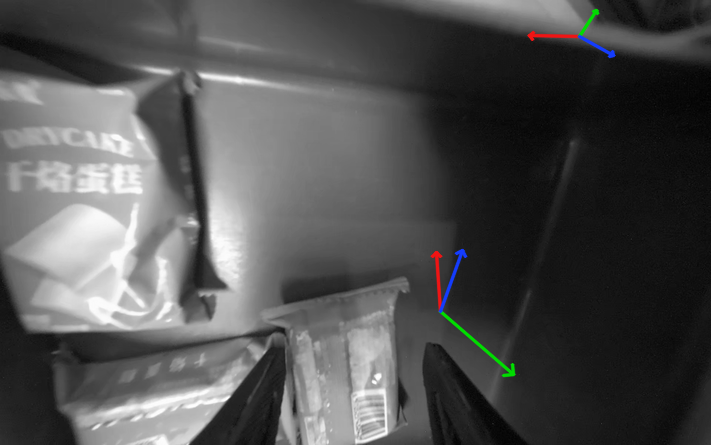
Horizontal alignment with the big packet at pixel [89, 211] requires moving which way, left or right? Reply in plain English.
The answer is left.

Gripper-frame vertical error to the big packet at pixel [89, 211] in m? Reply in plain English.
It's 0.059 m up.

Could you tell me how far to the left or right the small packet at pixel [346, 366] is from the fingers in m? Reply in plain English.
Something like 0.003 m to the left.

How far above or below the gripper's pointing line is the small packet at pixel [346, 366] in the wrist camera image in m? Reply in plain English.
Approximately 0.005 m down.

